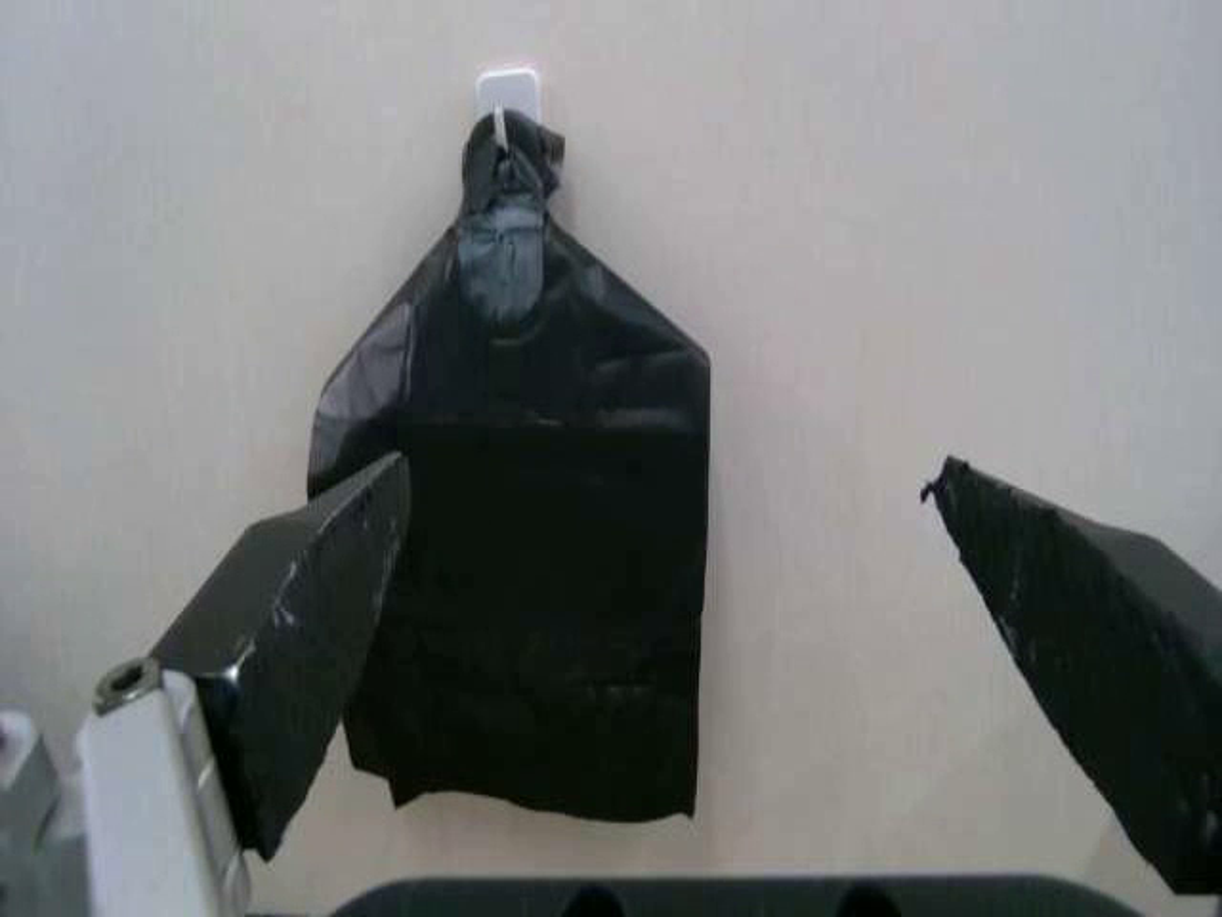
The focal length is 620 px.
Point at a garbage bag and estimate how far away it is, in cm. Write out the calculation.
Location: (531, 669)
Edge pixels: (309, 455), (708, 472)
Size in pixels = √((708 - 309)² + (472 - 455)²) = 399 px
True size ≈ 30.0 cm
Depth = focal length · true size / size in pixels = 620 · 30.0 / 399 = 46.6 cm
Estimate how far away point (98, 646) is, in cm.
58.9
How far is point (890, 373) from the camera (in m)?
0.467
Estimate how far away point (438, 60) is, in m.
0.469
